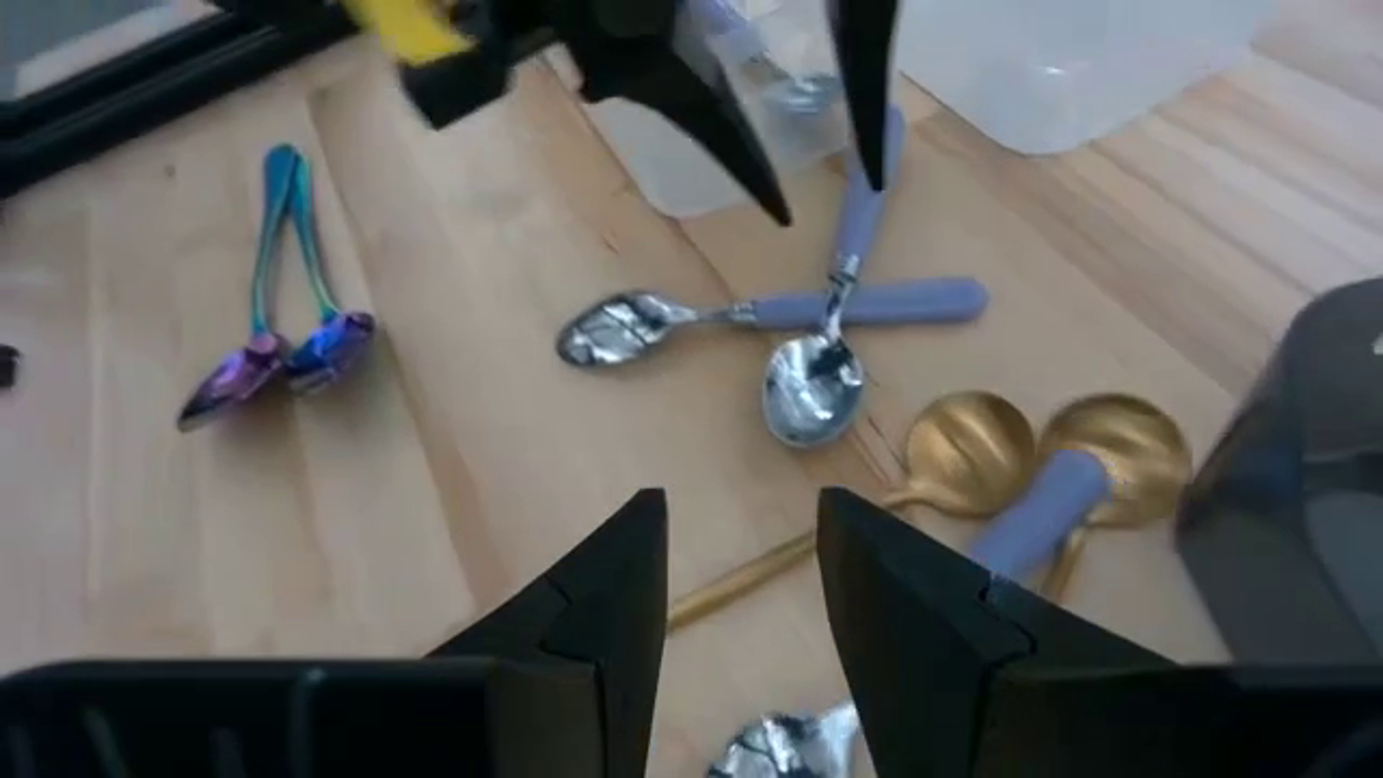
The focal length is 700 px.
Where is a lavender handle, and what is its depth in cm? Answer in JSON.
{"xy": [1025, 532], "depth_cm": 21.0}
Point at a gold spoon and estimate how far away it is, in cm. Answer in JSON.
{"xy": [973, 446], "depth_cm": 22.1}
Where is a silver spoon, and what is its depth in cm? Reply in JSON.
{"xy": [813, 379], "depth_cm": 24.1}
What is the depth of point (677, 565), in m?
0.234
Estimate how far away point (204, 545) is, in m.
0.272
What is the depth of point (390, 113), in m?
0.412
